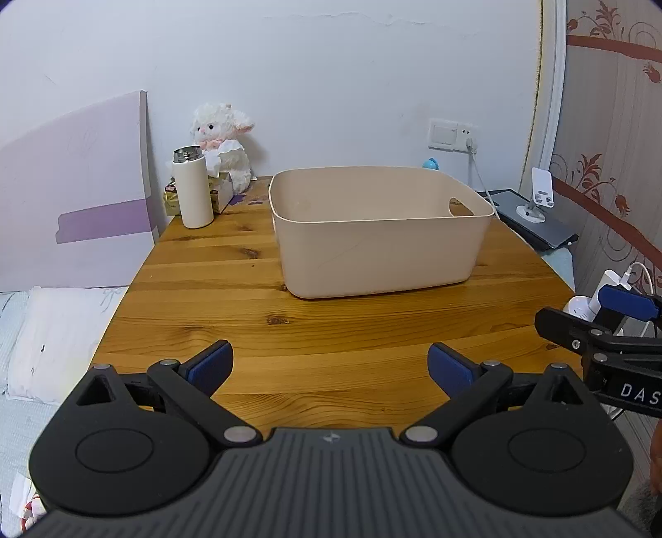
Prompt: How much distance separates the camera from the beige storage bin at x=381, y=244?
Response: Approx. 0.342 m

Prompt: How far does the camera sit from the plush lamb at x=221, y=140?
Response: Approx. 0.631 m

Prompt: Say how far the beige storage bin at x=381, y=244 is from the white thermos at x=192, y=188.
Response: Approx. 0.371 m

Prompt: For this image, is the spot at x=303, y=146 less than 2 m away from the camera?
Response: Yes

Prompt: What depth does the camera see the white thermos at x=192, y=188 at?
Response: Approx. 0.508 m

Prompt: Can you see whether the spot at x=530, y=85 or the tissue box at x=221, y=190 is farther from the camera?
Response: The spot at x=530, y=85

